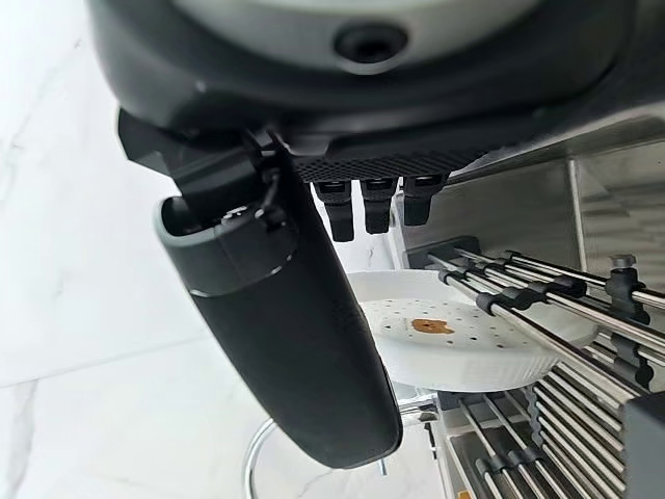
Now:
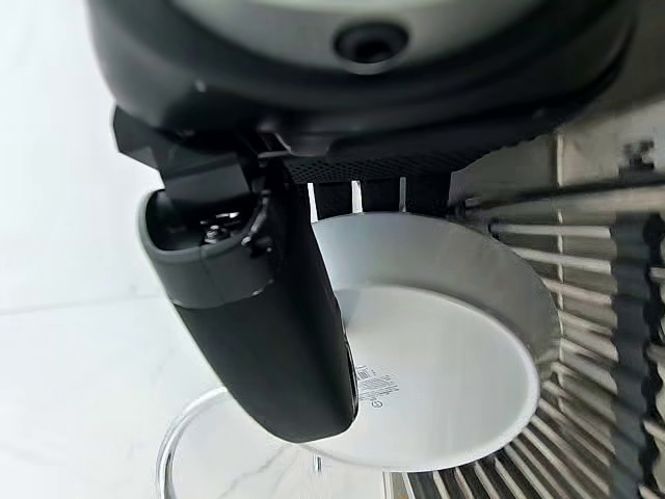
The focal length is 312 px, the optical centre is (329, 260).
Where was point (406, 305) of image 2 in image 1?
[448, 361]
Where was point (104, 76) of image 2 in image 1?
on the gripper
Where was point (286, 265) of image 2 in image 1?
on the gripper
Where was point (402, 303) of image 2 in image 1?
[445, 360]
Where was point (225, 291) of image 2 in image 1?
on the gripper
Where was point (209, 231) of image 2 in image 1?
on the gripper
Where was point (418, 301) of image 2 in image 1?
[457, 359]
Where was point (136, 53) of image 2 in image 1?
on the gripper
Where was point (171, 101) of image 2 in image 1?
on the gripper
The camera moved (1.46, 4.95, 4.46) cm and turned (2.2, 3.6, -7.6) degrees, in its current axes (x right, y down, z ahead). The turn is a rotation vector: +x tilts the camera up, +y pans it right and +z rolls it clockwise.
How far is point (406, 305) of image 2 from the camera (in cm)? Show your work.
Same point in image 1: (448, 361)
Lens distortion: small
Corrected for the turn = (448, 361) rotated by (-2.2, -3.6, 7.6) degrees = (413, 386)
Shift in y = 386 - 305 = 81 px
Pixels from centre = 386 - 260 = 126 px
Depth = (focal length * move down - pixels from centre * move ahead) / shift = (312 * 4.95 - 126 * 4.46) / 81 = (1544.4 - 561.96) / 81 = 982.44 / 81 = 12.1 cm
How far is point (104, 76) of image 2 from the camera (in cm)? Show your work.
Same point in image 1: it moves with the camera, so can't triangulate
Depth by eye: about 5.2 cm
